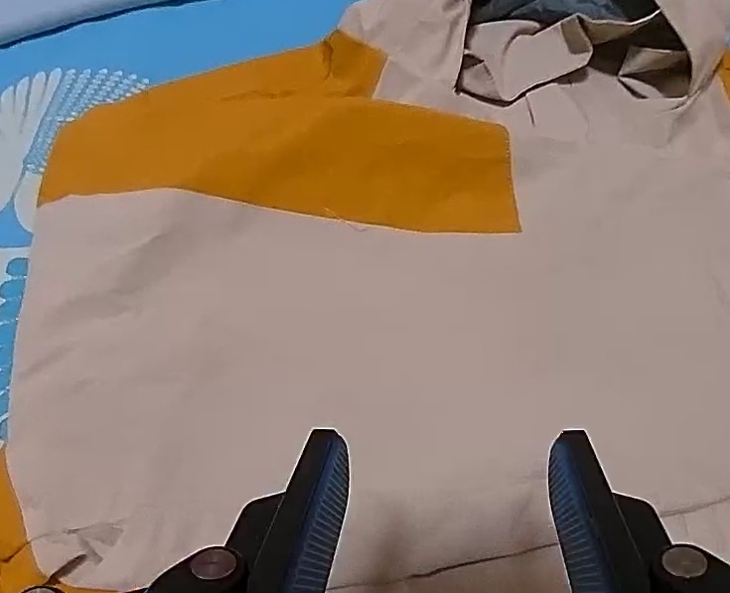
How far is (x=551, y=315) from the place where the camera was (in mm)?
268

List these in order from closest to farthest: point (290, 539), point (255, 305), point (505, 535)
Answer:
point (290, 539), point (505, 535), point (255, 305)

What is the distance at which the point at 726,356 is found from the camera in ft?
0.838

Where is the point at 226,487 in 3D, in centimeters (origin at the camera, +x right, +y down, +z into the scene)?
(-5.6, 7.5, 23.2)

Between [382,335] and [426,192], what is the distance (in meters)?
0.078

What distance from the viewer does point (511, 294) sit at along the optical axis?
0.897 ft

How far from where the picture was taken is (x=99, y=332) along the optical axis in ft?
0.851

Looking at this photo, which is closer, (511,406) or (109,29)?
(511,406)

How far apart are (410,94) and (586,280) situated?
0.133m

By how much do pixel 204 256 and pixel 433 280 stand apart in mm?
107

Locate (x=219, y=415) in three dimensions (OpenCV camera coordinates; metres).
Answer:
(-0.061, 0.049, 0.246)

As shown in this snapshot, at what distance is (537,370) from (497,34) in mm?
224

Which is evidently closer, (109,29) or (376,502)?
(376,502)

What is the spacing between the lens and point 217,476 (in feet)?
0.767

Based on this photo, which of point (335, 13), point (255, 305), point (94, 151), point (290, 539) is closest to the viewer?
point (290, 539)

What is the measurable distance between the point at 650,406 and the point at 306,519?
205 millimetres

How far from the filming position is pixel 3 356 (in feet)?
0.944

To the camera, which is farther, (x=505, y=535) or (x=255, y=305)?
(x=255, y=305)

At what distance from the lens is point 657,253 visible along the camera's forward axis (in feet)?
0.925

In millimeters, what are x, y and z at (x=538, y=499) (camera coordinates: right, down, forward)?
(69, 82, 231)

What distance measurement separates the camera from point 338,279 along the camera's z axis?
0.277 m

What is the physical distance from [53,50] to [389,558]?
0.447 m

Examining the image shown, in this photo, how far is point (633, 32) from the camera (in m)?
0.326
